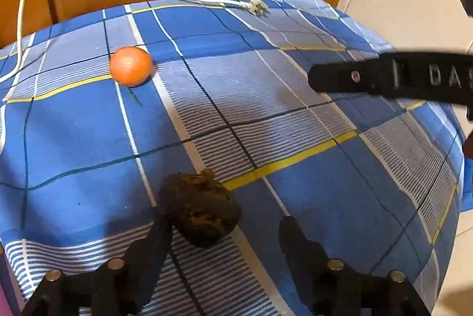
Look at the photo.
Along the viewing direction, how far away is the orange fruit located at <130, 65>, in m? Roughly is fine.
0.17
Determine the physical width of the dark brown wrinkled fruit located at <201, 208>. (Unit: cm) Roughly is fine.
4
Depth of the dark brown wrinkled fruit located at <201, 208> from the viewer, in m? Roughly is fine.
0.10
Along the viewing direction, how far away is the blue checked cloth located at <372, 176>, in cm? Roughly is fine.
18
